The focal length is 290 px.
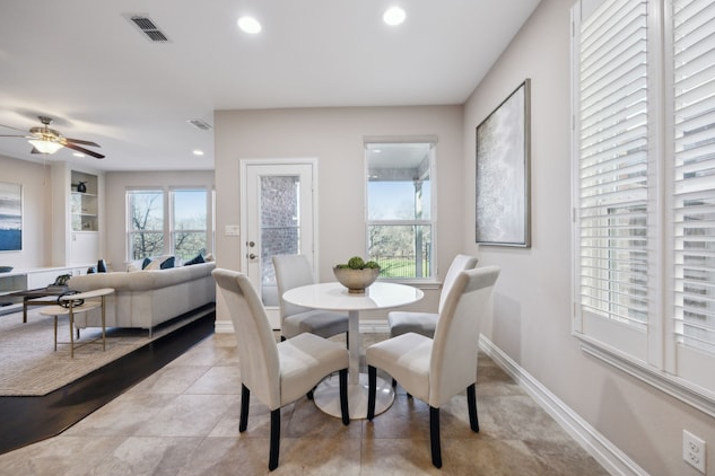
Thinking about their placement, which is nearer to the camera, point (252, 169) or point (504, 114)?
point (504, 114)

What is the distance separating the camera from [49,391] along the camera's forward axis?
2.09 metres

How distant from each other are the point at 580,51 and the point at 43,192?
819 cm

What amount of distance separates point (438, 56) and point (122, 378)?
3713 millimetres

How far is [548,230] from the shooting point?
1.82 metres

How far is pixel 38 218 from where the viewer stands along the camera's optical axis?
212 inches

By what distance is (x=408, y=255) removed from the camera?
343cm

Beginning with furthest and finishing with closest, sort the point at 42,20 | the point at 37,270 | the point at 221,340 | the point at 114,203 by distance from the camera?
1. the point at 114,203
2. the point at 37,270
3. the point at 221,340
4. the point at 42,20

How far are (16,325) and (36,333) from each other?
67 centimetres

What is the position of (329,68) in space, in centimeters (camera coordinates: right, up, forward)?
(-26, 152, 257)

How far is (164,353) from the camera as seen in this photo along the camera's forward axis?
282cm

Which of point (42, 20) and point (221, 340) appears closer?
point (42, 20)

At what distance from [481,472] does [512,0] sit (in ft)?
8.88

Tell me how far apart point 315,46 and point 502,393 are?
9.67ft

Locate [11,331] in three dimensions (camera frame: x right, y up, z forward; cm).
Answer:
(-417, -112, 345)

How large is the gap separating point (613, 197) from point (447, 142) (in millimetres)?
2178

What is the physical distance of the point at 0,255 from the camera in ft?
15.7

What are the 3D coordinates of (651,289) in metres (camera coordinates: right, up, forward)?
(1.16, -0.20, 1.14)

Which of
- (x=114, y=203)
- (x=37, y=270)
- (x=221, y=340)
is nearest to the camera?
(x=221, y=340)

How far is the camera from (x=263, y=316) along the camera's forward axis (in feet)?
4.38

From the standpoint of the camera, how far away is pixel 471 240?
3.08 metres

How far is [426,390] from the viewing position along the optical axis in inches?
55.2

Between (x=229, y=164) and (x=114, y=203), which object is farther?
(x=114, y=203)
